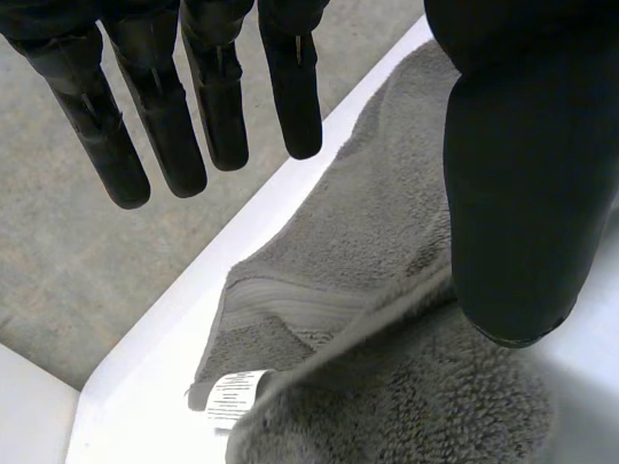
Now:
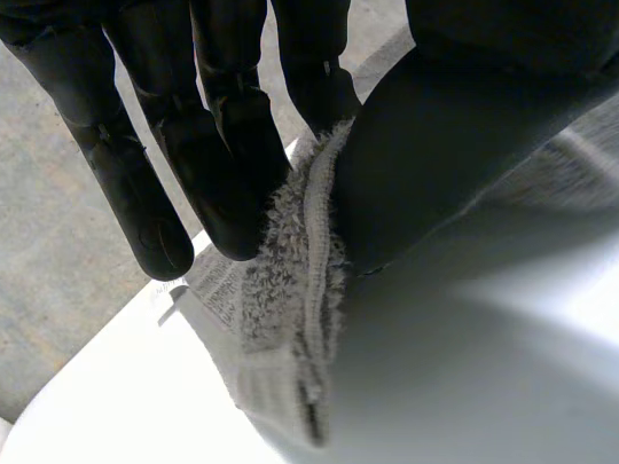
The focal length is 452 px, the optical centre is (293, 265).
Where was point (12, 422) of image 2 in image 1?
[79, 390]
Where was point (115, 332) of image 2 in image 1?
[158, 316]
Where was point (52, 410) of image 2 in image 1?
[114, 377]
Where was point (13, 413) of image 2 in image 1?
[79, 382]
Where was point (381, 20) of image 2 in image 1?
[367, 41]
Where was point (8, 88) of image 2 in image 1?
[64, 124]
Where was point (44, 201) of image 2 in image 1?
[95, 212]
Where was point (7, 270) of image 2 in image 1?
[69, 269]
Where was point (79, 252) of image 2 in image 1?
[124, 252]
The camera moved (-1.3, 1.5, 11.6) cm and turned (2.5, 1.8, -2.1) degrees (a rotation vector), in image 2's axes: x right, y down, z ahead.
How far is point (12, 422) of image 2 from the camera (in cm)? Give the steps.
Match in image 1: (79, 390)
Lens distortion: small
With the camera's turn undone = (79, 390) rotated by (-2.5, -1.8, 2.1) degrees = (53, 405)
Parallax in x = 53 − 12 = 41 px
Pixels from centre = 53 − 293 = -240 px
Depth = (focal length × move right − pixels from centre × move ahead) / parallax = (452 × (-1.3) − (-240) × 11.6) / 41 = (-587.6 − (-2784)) / 41 = 2196.4 / 41 = 53.6 cm
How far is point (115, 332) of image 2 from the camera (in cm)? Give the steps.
Match in image 1: (158, 316)
Lens distortion: small
With the camera's turn undone = (158, 316) rotated by (-2.5, -1.8, 2.1) degrees = (139, 331)
Parallax in x = 139 − 115 = 24 px
Pixels from centre = 139 − 293 = -154 px
Depth = (focal length × move right − pixels from centre × move ahead) / parallax = (452 × (-1.3) − (-154) × 11.6) / 24 = (-587.6 − (-1786.4)) / 24 = 1198.8 / 24 = 49.9 cm
